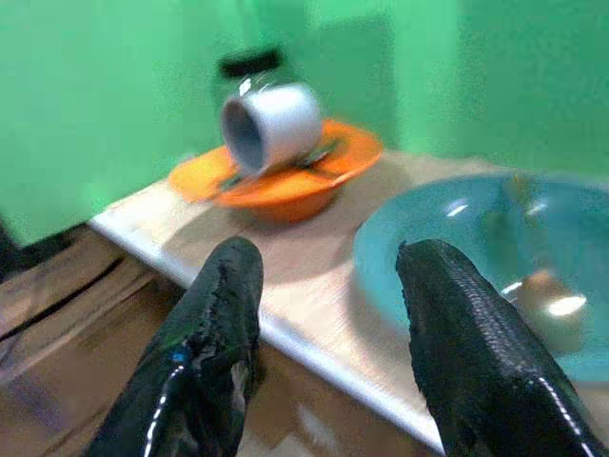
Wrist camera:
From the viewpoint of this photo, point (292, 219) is 0.394 m away.
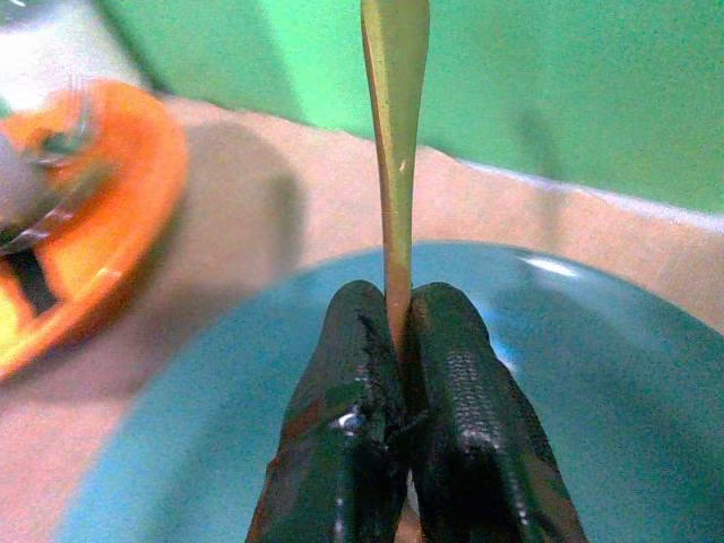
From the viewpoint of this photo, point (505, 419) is 0.060 m away.
